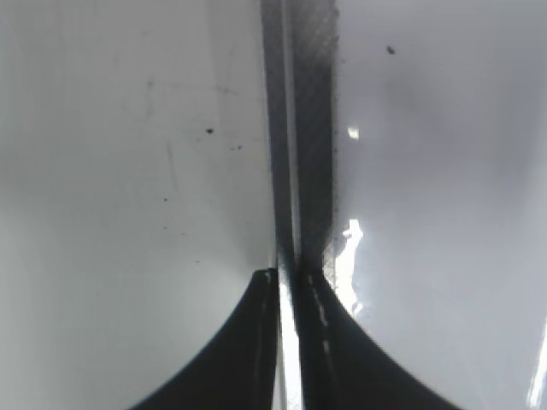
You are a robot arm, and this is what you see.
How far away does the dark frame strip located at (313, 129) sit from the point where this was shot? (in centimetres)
11.1 cm.

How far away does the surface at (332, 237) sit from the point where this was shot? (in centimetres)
12.3 cm.

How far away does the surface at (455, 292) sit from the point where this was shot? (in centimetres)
13.0 cm.

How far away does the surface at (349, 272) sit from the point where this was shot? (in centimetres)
12.7 cm.

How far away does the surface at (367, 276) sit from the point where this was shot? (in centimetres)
12.8 cm.

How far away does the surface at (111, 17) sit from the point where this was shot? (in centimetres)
10.1 cm.

